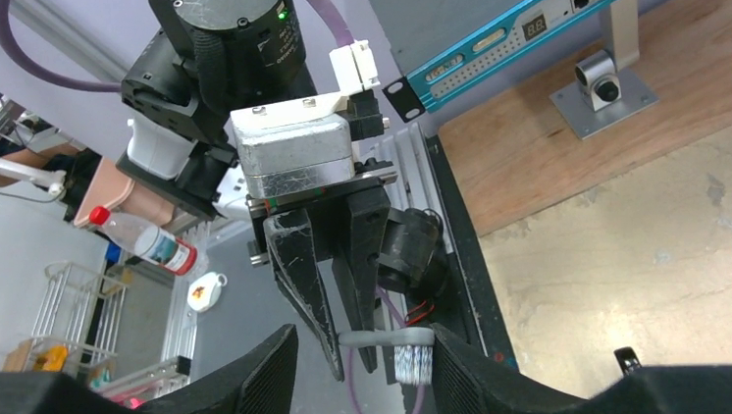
**Pixel (46,179) and pixel (38,314): distance? I need it in cm. Use a full sentence.**
The distance of pixel (46,179) from pixel (38,314) is about 129.6cm.

**Say the depth of pixel (418,137). I need it in cm. Use a full sentence.**
The range from the camera to pixel (418,137) is 73.5cm.

**In this image, which is closer: pixel (726,261) or pixel (283,139)? Use a full sentence.**
Comparing pixel (726,261) with pixel (283,139), the nearer to the camera is pixel (283,139).

**depth check: pixel (46,179) vs pixel (406,269), which is farther
Use a full sentence.**
Checking pixel (46,179) against pixel (406,269), the farther from the camera turns out to be pixel (46,179).

**From where this photo was taken, how far away is pixel (55,41)? I need it in cm. Use a full sentence.**
Pixel (55,41) is at a depth of 53.4cm.

**Need depth of pixel (38,314) from the camera. I need it in cm. Use a full sentence.**
The camera is separated from pixel (38,314) by 214.9cm.

**Now find how far pixel (55,41) is from pixel (726,261). I need it in cm. Use a full sentence.**
The actual distance between pixel (726,261) and pixel (55,41) is close to 79.9cm.

